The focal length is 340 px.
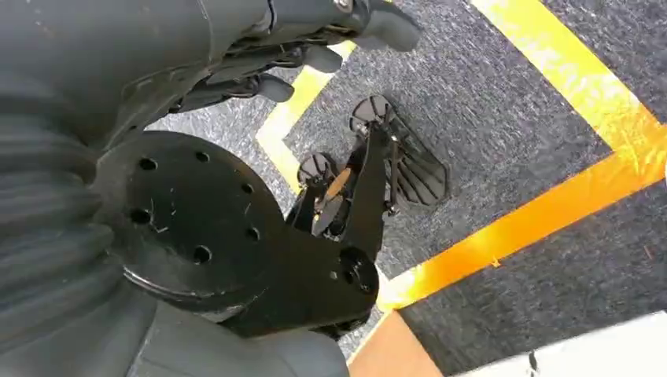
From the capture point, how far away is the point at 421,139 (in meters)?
0.48
